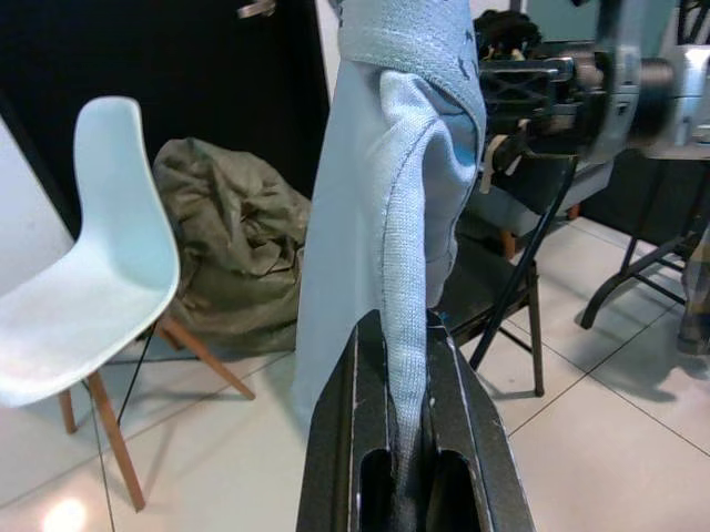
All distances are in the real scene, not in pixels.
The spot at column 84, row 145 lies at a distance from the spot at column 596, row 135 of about 97.6 centimeters.
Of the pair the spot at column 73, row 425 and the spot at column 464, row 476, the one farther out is the spot at column 73, row 425.
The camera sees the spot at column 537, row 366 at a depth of 104.4 centimeters.
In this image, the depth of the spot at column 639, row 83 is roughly 22.4 centimeters.
